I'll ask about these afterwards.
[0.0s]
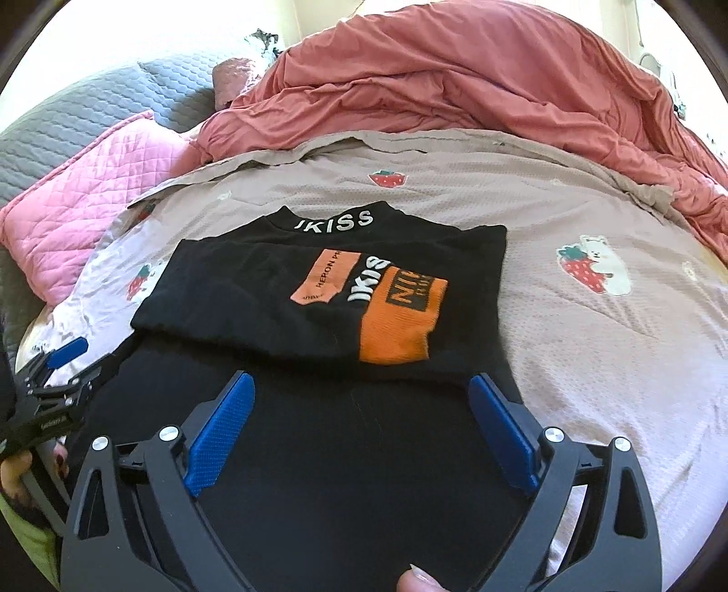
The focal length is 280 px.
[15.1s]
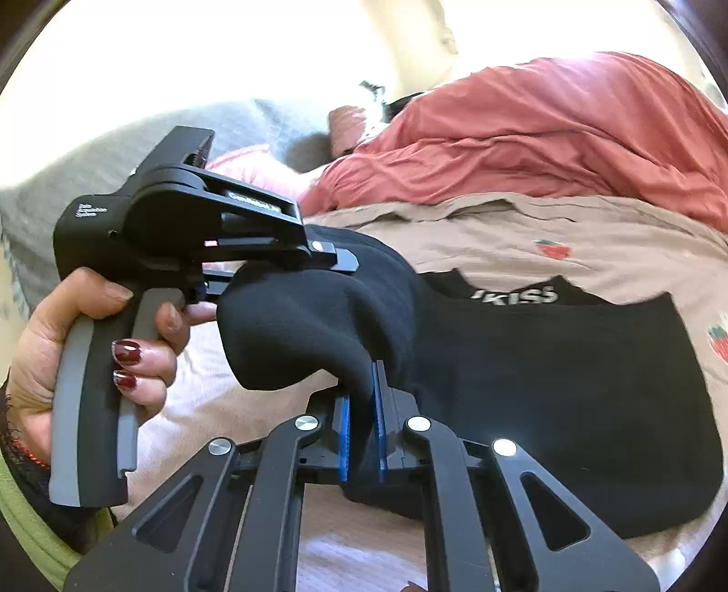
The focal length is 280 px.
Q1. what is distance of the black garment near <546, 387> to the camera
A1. about 0.153 m

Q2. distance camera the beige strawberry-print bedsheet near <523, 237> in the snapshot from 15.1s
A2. about 0.363 m

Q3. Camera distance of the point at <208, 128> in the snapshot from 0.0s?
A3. about 0.618 m

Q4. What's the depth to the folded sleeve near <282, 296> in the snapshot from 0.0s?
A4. about 0.235 m

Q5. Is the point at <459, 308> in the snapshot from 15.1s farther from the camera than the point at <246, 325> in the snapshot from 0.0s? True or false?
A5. true

